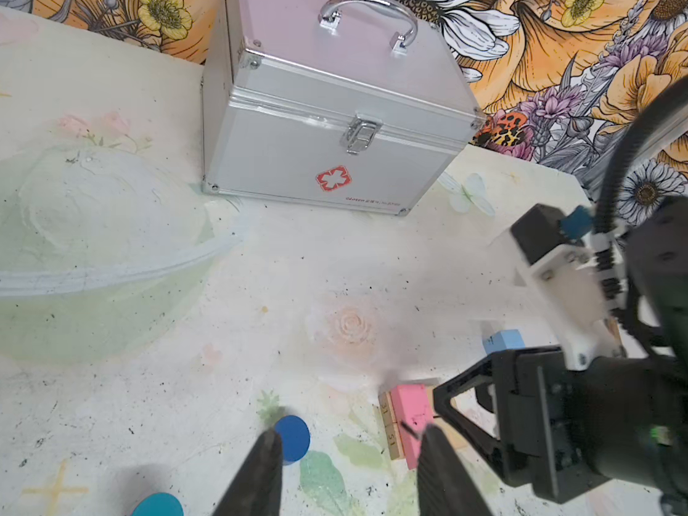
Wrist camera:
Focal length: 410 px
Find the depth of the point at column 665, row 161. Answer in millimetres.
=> 752mm
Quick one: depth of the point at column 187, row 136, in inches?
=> 17.4in
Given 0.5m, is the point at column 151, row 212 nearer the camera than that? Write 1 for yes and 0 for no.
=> 1
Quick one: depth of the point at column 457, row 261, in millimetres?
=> 531mm
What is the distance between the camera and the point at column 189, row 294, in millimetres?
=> 361mm
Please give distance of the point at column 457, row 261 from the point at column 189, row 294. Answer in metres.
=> 0.325m
